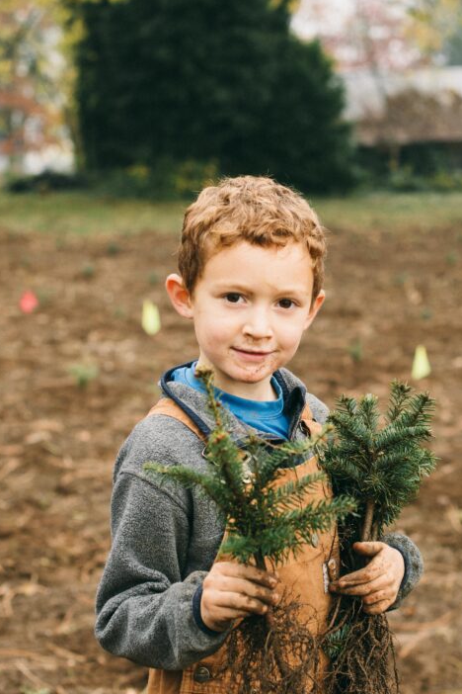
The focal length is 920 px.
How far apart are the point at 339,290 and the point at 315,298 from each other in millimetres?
7812

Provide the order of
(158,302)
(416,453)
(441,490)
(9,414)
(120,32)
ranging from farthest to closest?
(120,32)
(158,302)
(9,414)
(441,490)
(416,453)

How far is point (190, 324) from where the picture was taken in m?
8.47

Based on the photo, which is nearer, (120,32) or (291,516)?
(291,516)

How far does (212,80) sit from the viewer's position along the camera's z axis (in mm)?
18082

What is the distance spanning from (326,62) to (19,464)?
15.4 m

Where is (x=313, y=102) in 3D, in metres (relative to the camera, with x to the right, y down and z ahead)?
(1.69, -5.01, 19.00)

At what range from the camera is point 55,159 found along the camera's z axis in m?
56.5

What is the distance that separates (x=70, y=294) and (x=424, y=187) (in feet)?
56.8

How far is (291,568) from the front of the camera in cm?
171

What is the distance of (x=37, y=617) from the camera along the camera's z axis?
3.88 m

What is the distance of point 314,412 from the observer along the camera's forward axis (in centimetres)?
212

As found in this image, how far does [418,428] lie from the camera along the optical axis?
5.31 feet

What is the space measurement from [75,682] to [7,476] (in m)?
1.96

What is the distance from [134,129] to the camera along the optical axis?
62.8 feet

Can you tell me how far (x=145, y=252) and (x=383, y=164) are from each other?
56.7 feet

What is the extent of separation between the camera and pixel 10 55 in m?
26.6

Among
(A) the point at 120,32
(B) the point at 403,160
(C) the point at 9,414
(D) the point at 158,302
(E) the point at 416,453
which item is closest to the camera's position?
(E) the point at 416,453

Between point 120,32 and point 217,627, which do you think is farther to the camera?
point 120,32

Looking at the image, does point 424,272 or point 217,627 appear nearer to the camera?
point 217,627

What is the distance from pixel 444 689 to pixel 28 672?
1568mm

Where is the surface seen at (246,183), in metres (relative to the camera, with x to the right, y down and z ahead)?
(0.03, -0.33, 1.89)

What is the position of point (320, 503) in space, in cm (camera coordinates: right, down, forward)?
(14, 24, 140)
